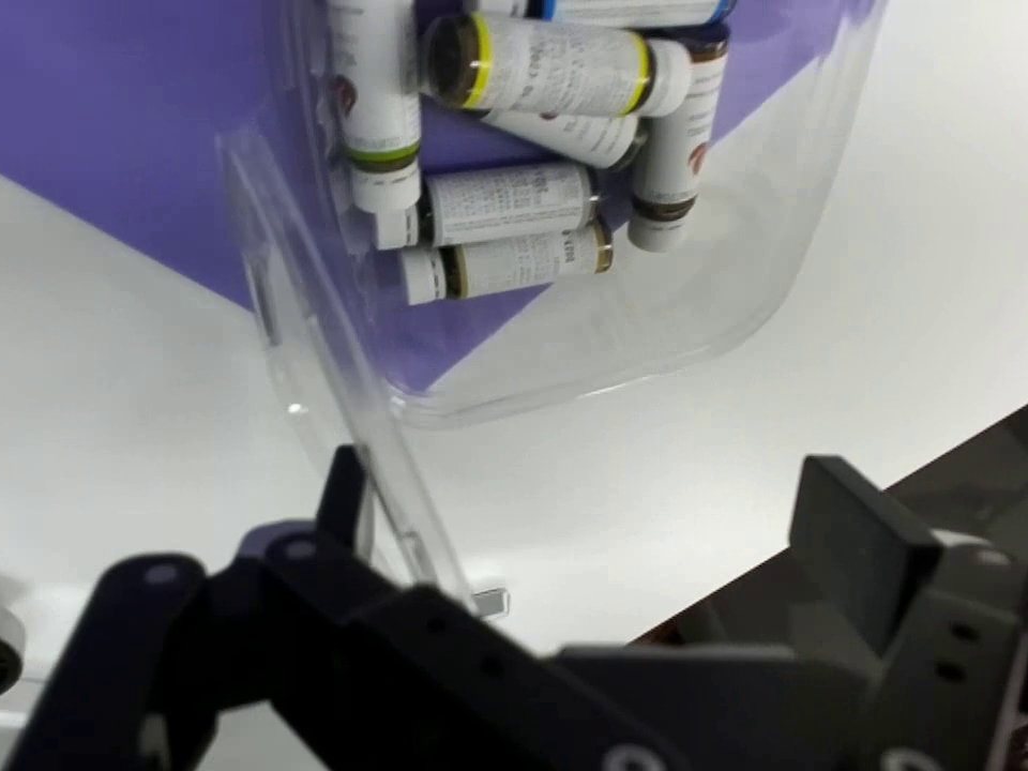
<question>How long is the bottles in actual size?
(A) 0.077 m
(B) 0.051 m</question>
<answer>(A) 0.077 m</answer>
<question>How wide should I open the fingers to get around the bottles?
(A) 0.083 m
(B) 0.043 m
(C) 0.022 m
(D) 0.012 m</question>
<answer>(C) 0.022 m</answer>
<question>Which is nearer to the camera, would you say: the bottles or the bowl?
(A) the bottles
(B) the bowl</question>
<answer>(A) the bottles</answer>
